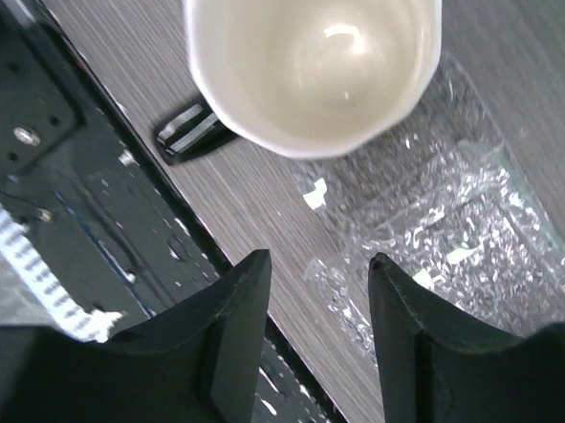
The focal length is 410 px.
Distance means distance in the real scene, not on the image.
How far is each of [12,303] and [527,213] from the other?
0.358 m

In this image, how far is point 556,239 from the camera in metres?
0.230

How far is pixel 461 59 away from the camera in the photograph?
8.84 inches

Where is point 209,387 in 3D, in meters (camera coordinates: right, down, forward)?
(-0.013, 0.033, 0.078)

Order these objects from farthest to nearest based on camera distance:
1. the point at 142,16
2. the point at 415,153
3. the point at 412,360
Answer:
the point at 142,16, the point at 415,153, the point at 412,360

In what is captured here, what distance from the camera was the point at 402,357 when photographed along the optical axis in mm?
89

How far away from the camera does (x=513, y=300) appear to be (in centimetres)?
24.2

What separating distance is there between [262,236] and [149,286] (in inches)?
3.53

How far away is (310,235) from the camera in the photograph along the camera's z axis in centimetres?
26.4

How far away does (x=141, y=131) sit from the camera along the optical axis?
276 mm

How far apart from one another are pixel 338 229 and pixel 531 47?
0.151 meters

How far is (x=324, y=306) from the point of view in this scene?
0.892 ft

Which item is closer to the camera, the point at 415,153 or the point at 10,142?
the point at 415,153

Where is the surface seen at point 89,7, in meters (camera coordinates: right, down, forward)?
(-0.119, -0.127, 0.268)

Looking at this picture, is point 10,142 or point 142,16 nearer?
point 142,16

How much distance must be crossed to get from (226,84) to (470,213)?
169 mm

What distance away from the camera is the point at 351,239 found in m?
0.258
